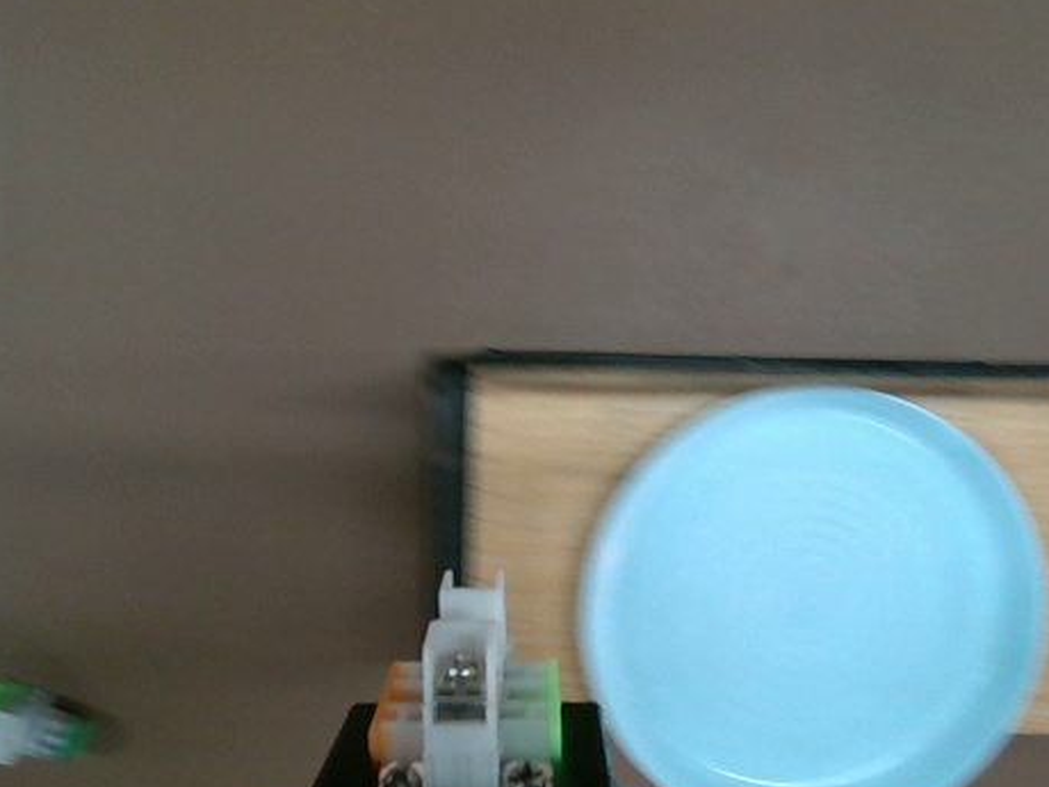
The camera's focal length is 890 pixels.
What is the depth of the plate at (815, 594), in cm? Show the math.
True span ~ 18.6 cm
Opposite edges: (583, 590), (1044, 629)
Apparent span = sqrt((1044 - 583)**2 + (629 - 590)**2) = 463 px
Depth = focal length * true span / apparent span = 890 * 18.6 / 463 = 35.8 cm
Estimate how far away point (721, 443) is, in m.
0.35
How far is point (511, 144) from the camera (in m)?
0.50
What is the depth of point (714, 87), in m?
0.50
